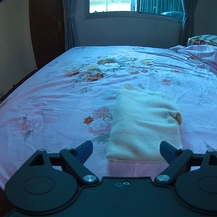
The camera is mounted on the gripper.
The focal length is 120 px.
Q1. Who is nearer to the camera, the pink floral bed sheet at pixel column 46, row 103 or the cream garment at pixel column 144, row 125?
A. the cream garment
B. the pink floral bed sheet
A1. A.

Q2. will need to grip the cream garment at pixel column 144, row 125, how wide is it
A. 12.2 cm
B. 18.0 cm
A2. B.

